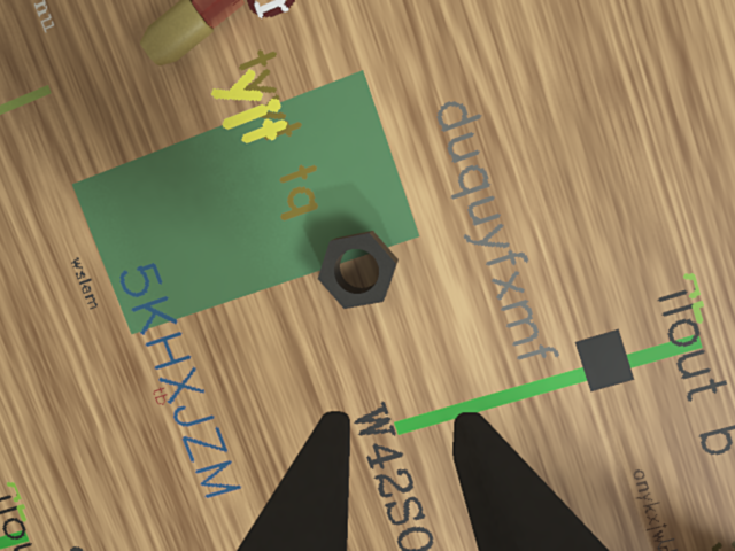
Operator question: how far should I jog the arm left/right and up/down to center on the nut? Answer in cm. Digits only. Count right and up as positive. [-1.8, 1.0]
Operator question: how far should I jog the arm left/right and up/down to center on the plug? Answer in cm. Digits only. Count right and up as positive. [-7.1, 9.9]
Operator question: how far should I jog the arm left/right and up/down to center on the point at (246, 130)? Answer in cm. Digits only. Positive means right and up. [-5.2, 6.3]
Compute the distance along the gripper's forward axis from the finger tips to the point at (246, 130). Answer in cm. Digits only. 11.7
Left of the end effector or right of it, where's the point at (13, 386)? left
